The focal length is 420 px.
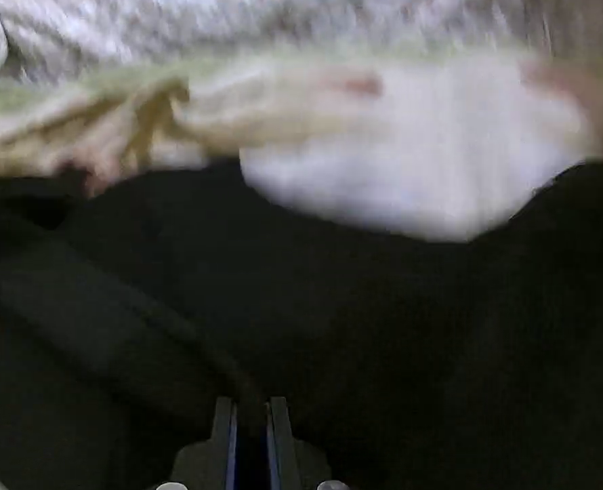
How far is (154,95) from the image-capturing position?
408 mm

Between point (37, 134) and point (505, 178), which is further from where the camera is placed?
point (37, 134)

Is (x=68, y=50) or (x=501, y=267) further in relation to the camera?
(x=68, y=50)

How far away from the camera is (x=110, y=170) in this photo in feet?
1.112

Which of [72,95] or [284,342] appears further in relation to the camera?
[72,95]

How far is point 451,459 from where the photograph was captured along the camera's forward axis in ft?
0.423

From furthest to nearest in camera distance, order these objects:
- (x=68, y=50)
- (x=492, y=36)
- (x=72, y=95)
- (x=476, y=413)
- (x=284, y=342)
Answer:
1. (x=68, y=50)
2. (x=72, y=95)
3. (x=492, y=36)
4. (x=284, y=342)
5. (x=476, y=413)

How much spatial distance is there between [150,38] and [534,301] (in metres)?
0.522

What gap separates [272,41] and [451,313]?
1.299ft

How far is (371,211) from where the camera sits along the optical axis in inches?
9.68

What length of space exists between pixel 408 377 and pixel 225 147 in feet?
0.760

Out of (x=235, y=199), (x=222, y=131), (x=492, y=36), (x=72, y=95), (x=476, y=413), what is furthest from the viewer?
(x=72, y=95)

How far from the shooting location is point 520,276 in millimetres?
170

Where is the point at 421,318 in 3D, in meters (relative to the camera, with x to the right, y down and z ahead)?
(0.052, 0.030, 0.171)

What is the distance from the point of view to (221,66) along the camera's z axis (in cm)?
42.8

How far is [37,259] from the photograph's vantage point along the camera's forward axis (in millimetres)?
215

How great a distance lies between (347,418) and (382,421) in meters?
0.014

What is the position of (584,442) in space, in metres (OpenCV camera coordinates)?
(0.109, 0.066, 0.116)

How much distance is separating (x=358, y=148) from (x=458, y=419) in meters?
0.193

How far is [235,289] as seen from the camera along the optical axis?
20.2cm

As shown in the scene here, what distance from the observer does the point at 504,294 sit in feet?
0.547

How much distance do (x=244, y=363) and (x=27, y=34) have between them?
2.044ft

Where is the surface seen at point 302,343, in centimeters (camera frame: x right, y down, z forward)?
(0.1, 4.2, 17.4)
